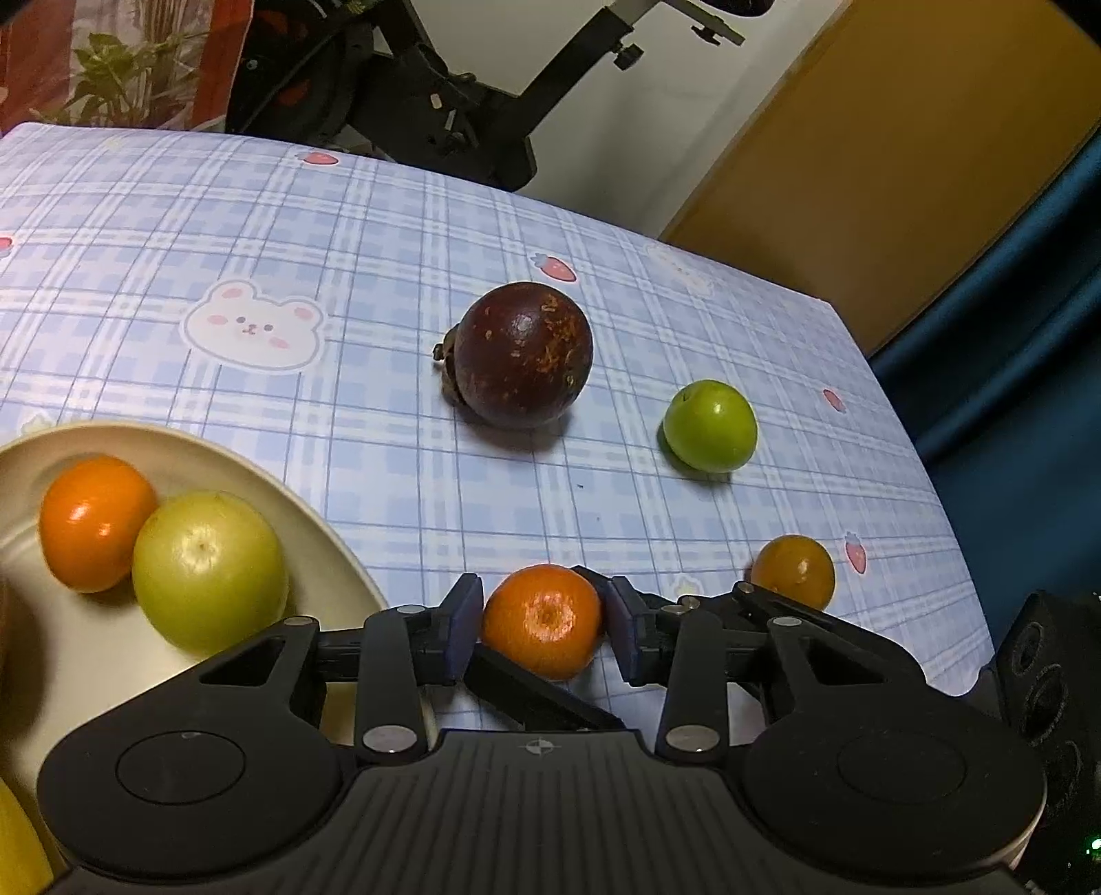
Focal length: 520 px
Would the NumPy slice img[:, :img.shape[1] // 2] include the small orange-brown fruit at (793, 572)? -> no
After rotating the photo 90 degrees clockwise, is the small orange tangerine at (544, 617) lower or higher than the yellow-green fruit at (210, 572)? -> lower
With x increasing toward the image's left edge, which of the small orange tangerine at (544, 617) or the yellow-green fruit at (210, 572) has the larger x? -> the yellow-green fruit
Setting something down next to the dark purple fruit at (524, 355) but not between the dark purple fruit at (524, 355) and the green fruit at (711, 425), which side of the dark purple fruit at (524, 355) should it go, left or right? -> left
